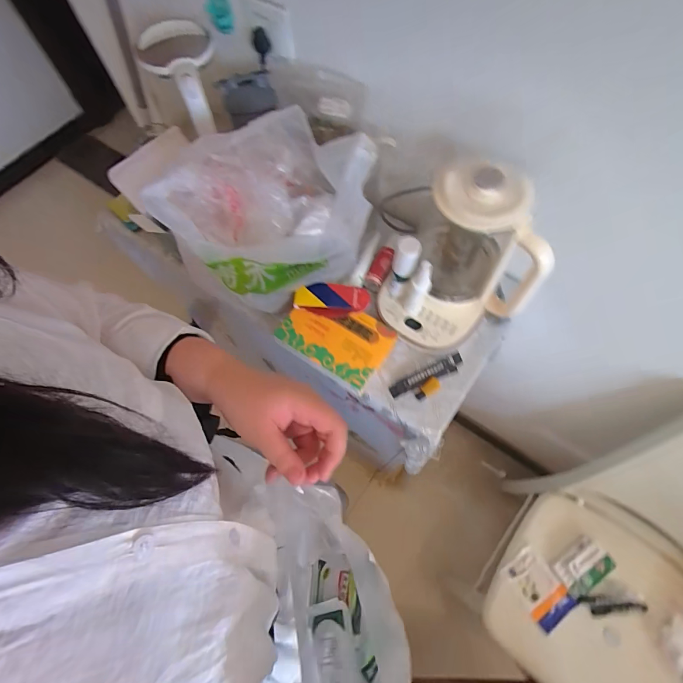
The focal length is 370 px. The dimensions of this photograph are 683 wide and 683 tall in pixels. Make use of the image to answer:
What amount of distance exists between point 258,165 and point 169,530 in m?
0.487

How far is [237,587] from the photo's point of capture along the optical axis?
25.5cm

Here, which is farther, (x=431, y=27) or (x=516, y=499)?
(x=516, y=499)

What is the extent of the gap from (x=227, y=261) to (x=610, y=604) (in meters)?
1.117

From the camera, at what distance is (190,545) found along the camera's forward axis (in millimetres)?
231

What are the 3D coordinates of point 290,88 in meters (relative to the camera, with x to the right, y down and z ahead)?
(-0.083, -0.413, 0.610)

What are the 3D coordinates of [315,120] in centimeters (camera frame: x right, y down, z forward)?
(-4.6, -39.3, 66.3)

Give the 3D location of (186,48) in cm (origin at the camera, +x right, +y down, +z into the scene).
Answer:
(-22.5, -42.7, 54.4)

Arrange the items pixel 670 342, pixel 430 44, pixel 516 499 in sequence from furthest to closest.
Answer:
pixel 516 499, pixel 670 342, pixel 430 44

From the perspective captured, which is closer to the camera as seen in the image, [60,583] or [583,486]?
[60,583]

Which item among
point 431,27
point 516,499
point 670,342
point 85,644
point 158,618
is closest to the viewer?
point 85,644

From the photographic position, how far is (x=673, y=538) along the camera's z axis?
891 mm

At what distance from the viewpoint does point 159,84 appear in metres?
0.626

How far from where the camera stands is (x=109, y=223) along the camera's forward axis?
758mm

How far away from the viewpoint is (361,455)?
1294 mm

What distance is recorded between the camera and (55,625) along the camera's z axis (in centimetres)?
17.0

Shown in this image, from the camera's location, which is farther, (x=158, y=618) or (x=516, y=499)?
(x=516, y=499)

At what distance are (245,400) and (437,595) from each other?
1.503 metres

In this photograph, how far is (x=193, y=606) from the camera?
21.6 cm

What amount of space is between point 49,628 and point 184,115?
0.722 m

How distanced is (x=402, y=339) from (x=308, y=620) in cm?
40.6

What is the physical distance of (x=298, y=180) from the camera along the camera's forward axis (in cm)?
59.9

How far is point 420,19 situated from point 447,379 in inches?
19.41
